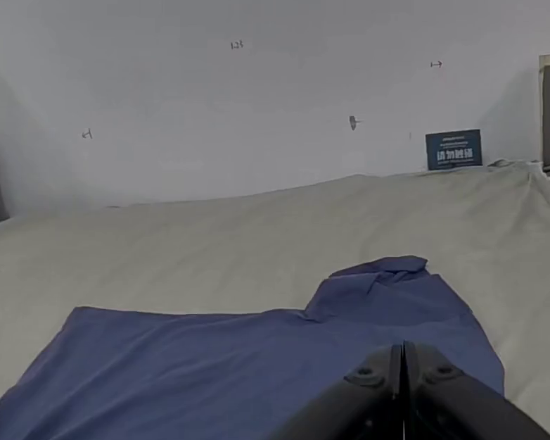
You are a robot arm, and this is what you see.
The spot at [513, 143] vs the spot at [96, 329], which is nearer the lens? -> The spot at [96, 329].
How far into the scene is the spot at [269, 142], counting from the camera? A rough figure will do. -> 49 inches.
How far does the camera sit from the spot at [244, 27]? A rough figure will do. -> 45 inches.
